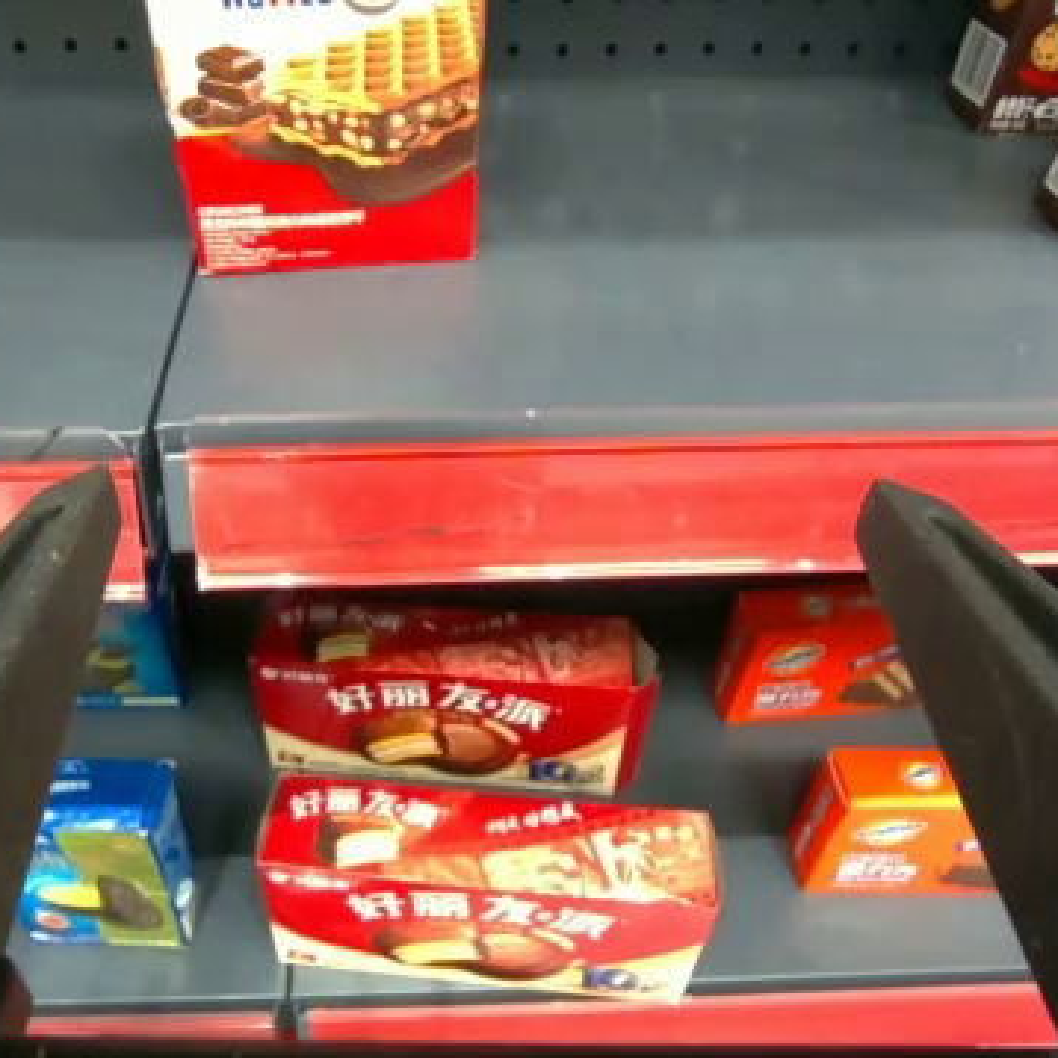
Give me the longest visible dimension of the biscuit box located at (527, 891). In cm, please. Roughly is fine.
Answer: roughly 22 centimetres
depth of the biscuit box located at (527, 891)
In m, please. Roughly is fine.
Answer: roughly 0.46 metres
